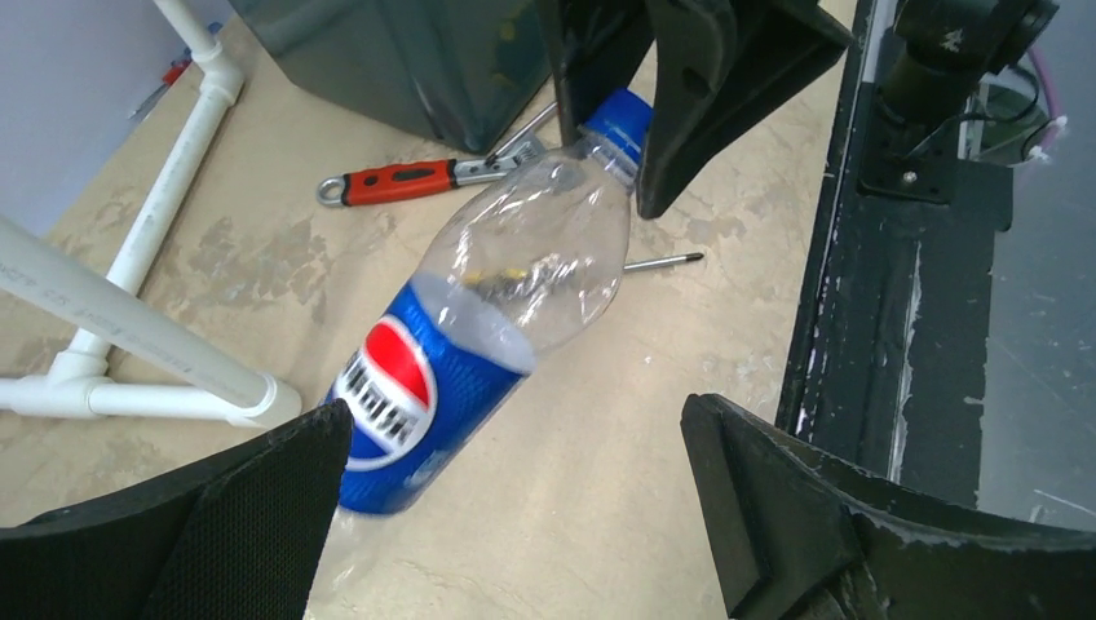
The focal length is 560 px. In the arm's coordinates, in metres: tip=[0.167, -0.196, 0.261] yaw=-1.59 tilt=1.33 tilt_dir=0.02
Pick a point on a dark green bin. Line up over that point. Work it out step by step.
Dark green bin: pixel (388, 52)
Where the gripper would land: (598, 525)
Offset right in the image: about -0.139 m
Offset up in the image: about 0.326 m
Image right, in the arm's axes = (cos(yaw), sin(yaw)) = (cos(-1.59), sin(-1.59)) = (-0.019, -1.000)
Image up, in the arm's axes = (-sin(yaw), cos(yaw)) = (1.000, -0.019)
Move = offset right * image right + offset up * image up = -0.139 * (-0.019, -1.000) + 0.326 * (1.000, -0.019) = (0.329, 0.133) m
Target = tip + move = (0.167, -0.196) + (0.329, 0.133) = (0.496, -0.063) m
Length of the move = sqrt(0.329^2 + 0.133^2) = 0.355 m
Lined up already (within 0.02 m)? 0.355 >= 0.02, so no
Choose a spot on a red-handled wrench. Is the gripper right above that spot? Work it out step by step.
Red-handled wrench: pixel (400, 181)
Where the gripper would land: (598, 525)
Offset right in the image: about -0.169 m
Offset up in the image: about 0.295 m
Image right, in the arm's axes = (cos(yaw), sin(yaw)) = (cos(-1.59), sin(-1.59)) = (-0.019, -1.000)
Image up, in the arm's axes = (-sin(yaw), cos(yaw)) = (1.000, -0.019)
Move = offset right * image right + offset up * image up = -0.169 * (-0.019, -1.000) + 0.295 * (1.000, -0.019) = (0.298, 0.163) m
Target = tip + move = (0.167, -0.196) + (0.298, 0.163) = (0.465, -0.033) m
Length of the move = sqrt(0.298^2 + 0.163^2) = 0.340 m
Lined up (within 0.02 m)? 0.340 >= 0.02, so no
